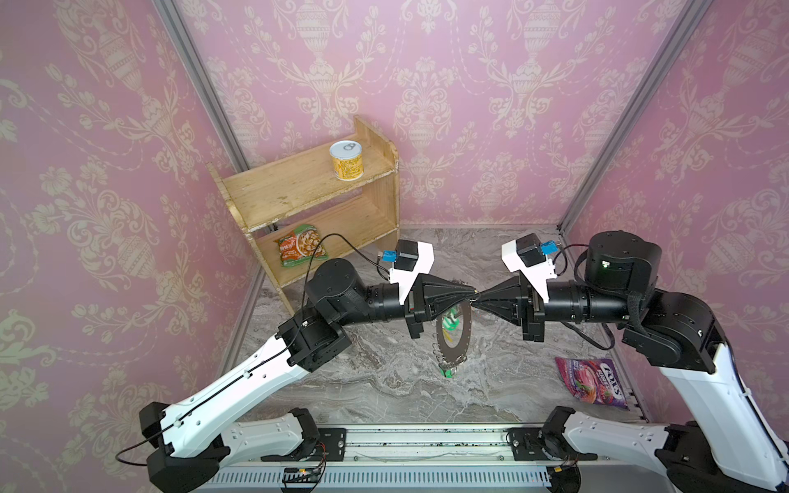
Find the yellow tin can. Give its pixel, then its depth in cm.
(347, 157), 70.1 cm
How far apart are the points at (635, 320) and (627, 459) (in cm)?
33.8
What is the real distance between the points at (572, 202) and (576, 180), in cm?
9.5
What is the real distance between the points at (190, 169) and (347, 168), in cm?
44.6
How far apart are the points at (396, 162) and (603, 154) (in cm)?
71.8
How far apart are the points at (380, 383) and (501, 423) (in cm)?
32.9
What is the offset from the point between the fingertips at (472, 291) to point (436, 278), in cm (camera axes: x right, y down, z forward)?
-5.4, -1.9, -0.6
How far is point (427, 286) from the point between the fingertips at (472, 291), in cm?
7.2
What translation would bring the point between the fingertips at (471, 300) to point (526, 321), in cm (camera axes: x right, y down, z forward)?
7.0, 2.5, -3.7
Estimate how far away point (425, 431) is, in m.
0.777
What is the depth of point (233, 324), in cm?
100.8
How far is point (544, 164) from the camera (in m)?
1.051
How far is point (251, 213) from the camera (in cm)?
67.1
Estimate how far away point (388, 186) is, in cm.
85.2
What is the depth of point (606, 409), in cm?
79.2
